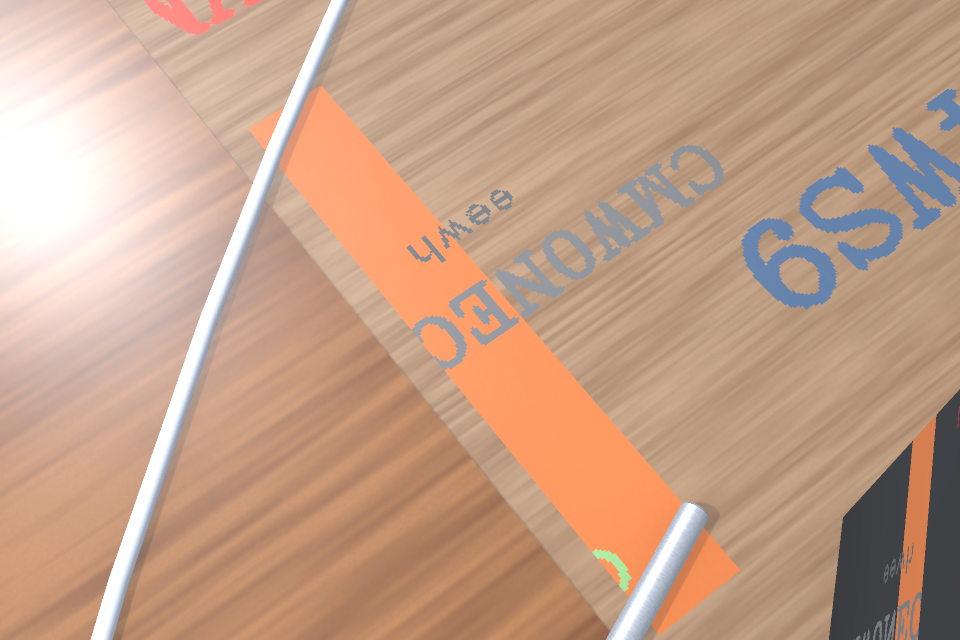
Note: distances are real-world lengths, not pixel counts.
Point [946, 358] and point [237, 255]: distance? Around 144 mm, point to point.
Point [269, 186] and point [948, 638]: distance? Around 160 mm, point to point.
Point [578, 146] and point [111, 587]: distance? Around 131 mm, point to point.
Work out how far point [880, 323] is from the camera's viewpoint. Roughly 236 mm.
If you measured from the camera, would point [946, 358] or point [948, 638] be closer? Point [948, 638], by the look of it.
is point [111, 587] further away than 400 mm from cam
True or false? false
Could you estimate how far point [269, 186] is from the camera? I'd say 248 mm.
